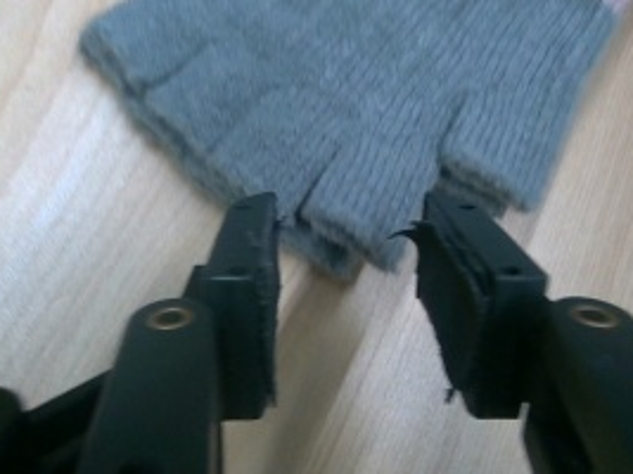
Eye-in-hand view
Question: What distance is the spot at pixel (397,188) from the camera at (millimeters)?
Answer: About 119 mm.

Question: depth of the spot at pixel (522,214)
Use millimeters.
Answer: About 146 mm.

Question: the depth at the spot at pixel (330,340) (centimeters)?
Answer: About 13 cm.

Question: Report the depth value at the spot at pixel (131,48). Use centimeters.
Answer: About 13 cm.

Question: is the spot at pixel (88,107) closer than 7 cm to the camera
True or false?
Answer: False.

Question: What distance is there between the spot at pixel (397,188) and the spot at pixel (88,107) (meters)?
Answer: About 0.08 m.

